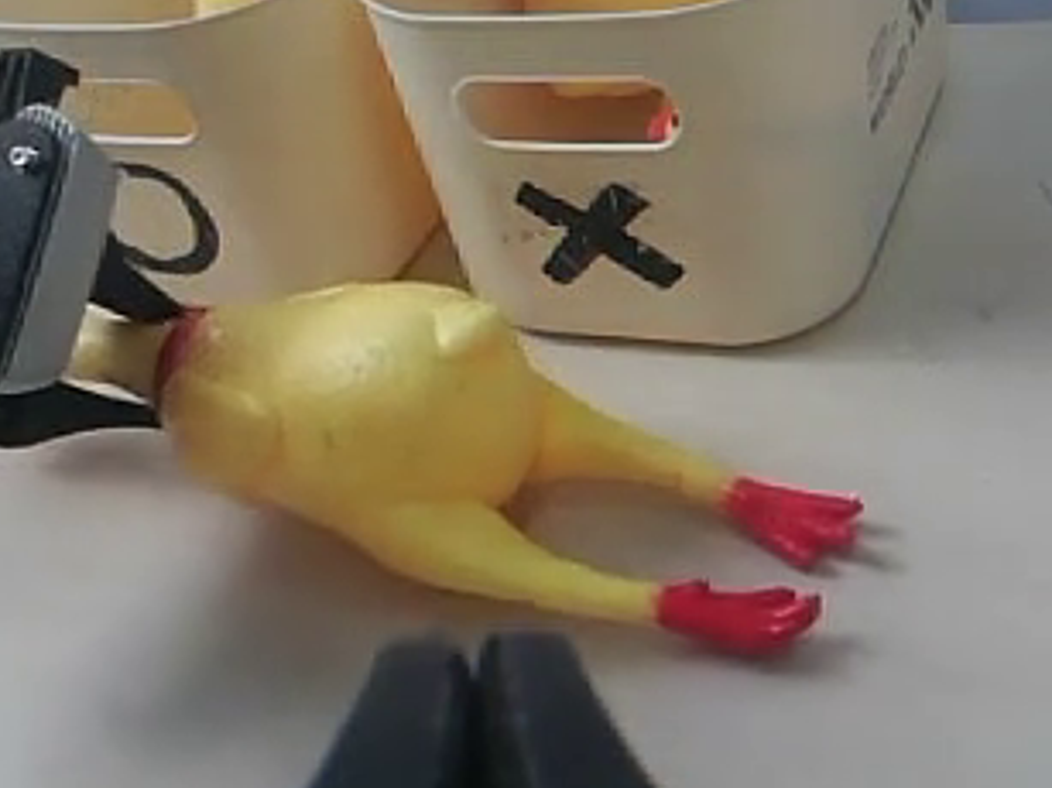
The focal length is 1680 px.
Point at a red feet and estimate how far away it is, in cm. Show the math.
Position in the image: (803, 525)
Edge pixels: (728, 515), (853, 537)
Span in pixels = √((853 − 728)² + (537 − 515)²) = 127 px
True span ≈ 3.8 cm
Distance = focal length × true span / span in pixels = 1680 × 3.8 / 127 = 50.3 cm
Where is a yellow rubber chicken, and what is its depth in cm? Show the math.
Position in the image: (385, 412)
Edge pixels: (403, 574), (514, 335)
Span in pixels = √((514 − 403)² + (574 − 335)²) = 264 px
True span ≈ 8.2 cm
Distance = focal length × true span / span in pixels = 1680 × 8.2 / 264 = 52.2 cm
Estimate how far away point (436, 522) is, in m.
0.515
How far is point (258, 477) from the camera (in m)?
0.517
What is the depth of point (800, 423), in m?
0.568
